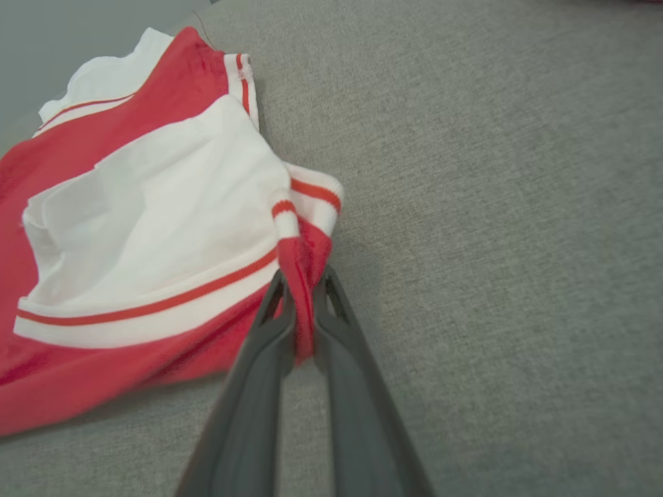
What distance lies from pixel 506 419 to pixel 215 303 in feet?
0.336

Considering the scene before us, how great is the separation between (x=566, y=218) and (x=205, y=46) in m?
0.205

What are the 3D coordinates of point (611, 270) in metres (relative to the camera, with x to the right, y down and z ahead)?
(0.089, 0.007, 0.116)

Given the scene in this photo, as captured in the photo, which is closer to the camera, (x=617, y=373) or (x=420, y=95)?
(x=617, y=373)

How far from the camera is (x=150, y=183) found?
154mm

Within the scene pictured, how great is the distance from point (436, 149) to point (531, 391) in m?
0.095

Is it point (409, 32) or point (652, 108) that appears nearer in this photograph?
point (652, 108)

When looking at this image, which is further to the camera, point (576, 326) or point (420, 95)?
point (420, 95)

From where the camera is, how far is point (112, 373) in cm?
12.3

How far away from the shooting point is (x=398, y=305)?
126 mm

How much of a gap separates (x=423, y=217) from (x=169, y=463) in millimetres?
137

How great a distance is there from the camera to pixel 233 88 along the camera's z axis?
182mm

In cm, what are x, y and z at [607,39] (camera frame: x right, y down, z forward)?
(11.7, -8.9, 15.1)

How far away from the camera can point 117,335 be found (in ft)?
0.416

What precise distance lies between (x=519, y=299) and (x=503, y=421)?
3.8 centimetres

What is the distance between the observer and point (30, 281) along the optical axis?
163 mm

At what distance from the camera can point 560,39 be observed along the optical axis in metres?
0.157

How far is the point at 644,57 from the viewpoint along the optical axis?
143 mm

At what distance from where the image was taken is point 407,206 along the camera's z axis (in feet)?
0.457

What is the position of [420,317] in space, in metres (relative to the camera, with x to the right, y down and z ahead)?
(0.031, 0.024, 0.123)

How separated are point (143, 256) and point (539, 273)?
0.150 m
